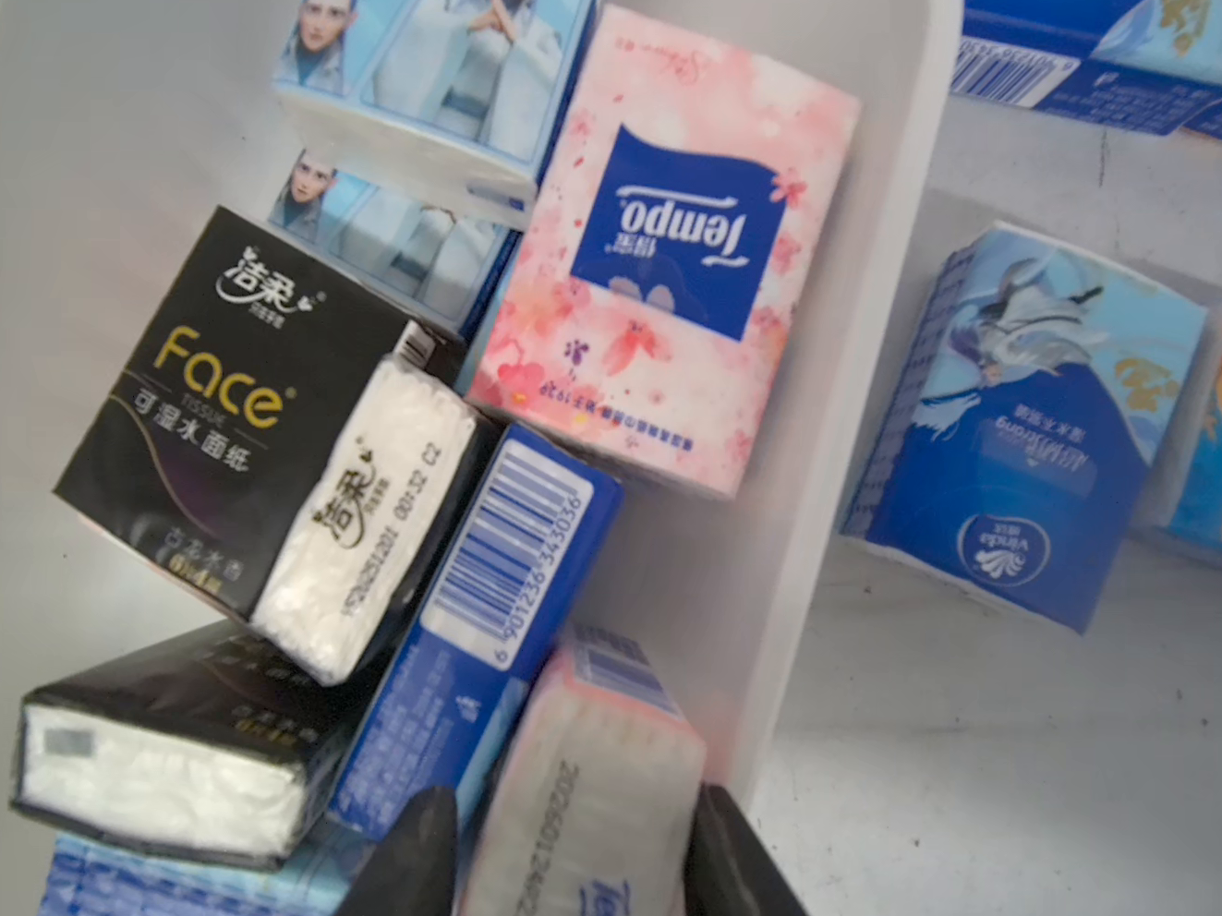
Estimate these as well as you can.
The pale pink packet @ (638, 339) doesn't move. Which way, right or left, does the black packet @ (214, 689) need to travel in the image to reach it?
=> right
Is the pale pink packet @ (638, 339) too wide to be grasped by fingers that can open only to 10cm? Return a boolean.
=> false
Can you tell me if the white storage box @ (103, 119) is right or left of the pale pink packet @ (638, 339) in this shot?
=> left
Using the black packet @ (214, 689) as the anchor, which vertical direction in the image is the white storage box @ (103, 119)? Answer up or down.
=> up
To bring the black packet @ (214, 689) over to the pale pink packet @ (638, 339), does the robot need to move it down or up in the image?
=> up
